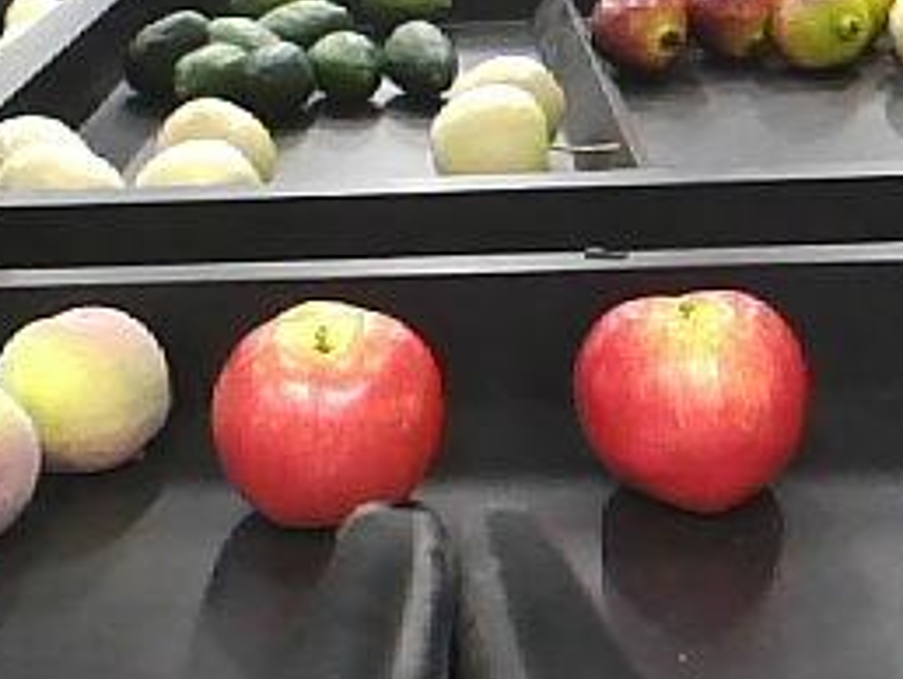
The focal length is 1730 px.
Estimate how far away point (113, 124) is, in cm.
133.7
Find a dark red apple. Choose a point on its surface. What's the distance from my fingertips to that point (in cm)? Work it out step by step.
Where the fingertips would meet: pixel (444, 636), depth ≈ 12.0 cm
Dark red apple: pixel (687, 379), depth ≈ 70.0 cm
Ahead = object depth − fingertip depth = 70.0 − 12.0 = 58.0 cm
Right of the fingertips ≈ 9.9 cm
Down from the fingertips ≈ 4.1 cm
Straight-line distance = √(ahead² + right² + down²) = √(58.0² + 9.9² + 4.1²) = 59.0 cm
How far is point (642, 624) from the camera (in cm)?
65.4
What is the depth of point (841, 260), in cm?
81.1
